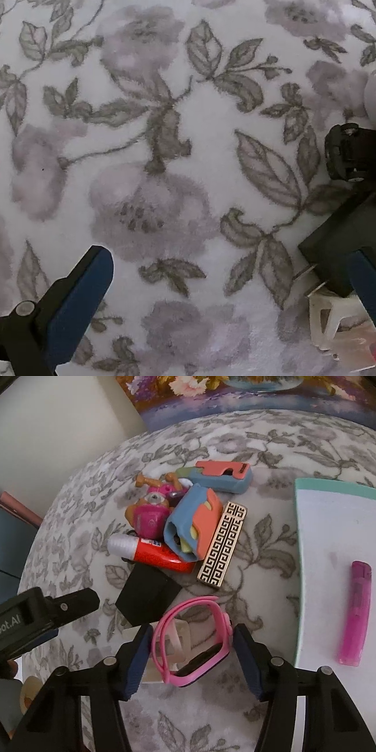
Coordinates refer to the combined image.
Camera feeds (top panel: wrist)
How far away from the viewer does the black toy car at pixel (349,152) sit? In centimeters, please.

approximately 13.9 cm

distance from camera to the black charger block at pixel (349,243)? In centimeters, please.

approximately 13.1 cm

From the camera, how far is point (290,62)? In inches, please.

approximately 6.9 in

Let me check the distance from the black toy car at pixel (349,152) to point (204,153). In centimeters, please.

approximately 8.6 cm

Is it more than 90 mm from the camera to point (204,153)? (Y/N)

Y

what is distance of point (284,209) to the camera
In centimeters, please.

approximately 16.1 cm

